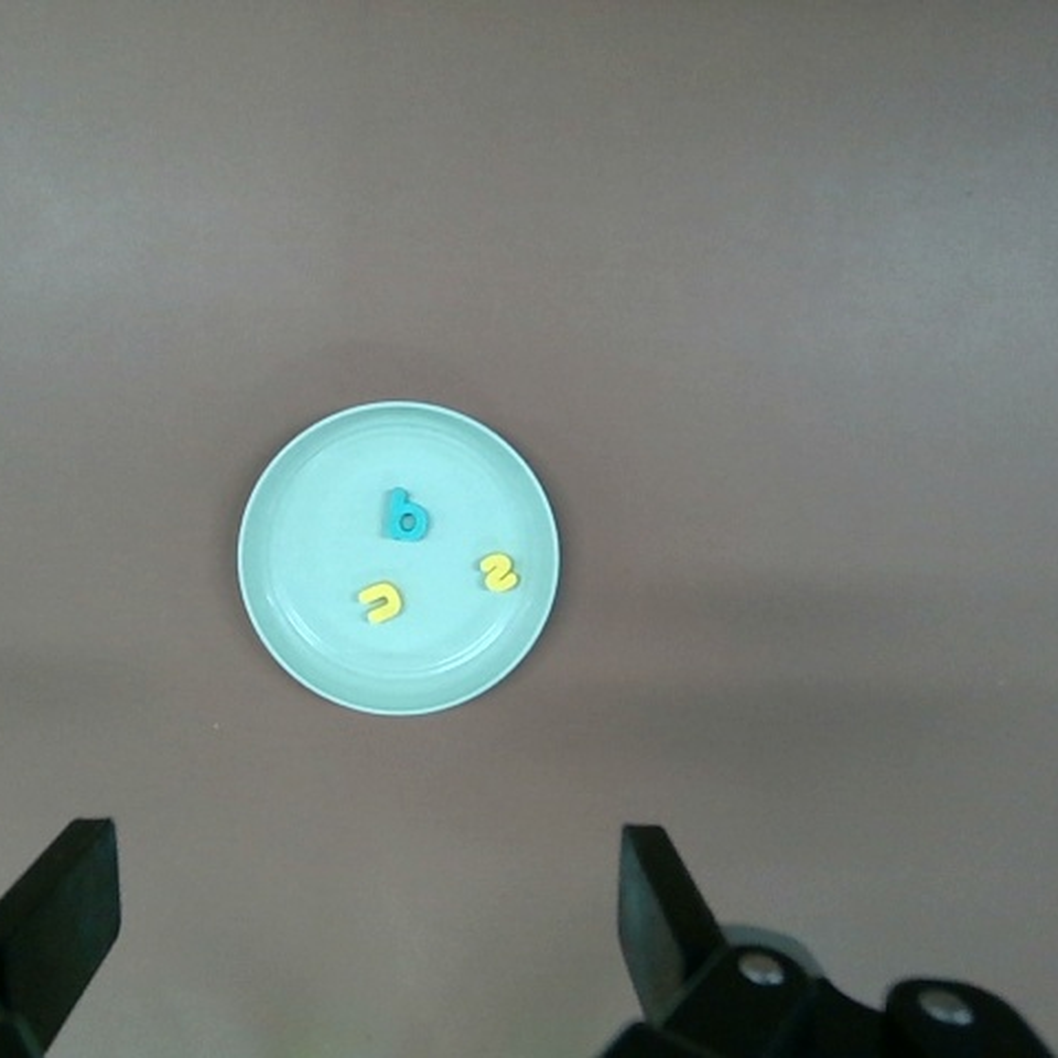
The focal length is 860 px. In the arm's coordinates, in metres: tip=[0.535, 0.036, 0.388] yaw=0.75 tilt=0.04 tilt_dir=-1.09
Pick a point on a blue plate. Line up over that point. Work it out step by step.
Blue plate: at (391, 494)
Going straight down, the gripper lands at: (416, 532)
Offset right in the image: about -0.016 m
Offset up in the image: about 0.023 m
Image right, in the arm's axes = (cos(yaw), sin(yaw)) = (cos(0.75), sin(0.75)) = (0.732, 0.682)
Image up, in the arm's axes = (-sin(yaw), cos(yaw)) = (-0.682, 0.732)
Move = offset right * image right + offset up * image up = -0.016 * (0.732, 0.682) + 0.023 * (-0.682, 0.732) = (-0.027, 0.006) m
New position = tip + move = (0.535, 0.036) + (-0.027, 0.006) = (0.508, 0.042) m
Length of the move = sqrt((-0.027)^2 + 0.006^2) = 0.028 m
Lined up to begin with (within 0.02 m)? 0.028 >= 0.02, so no
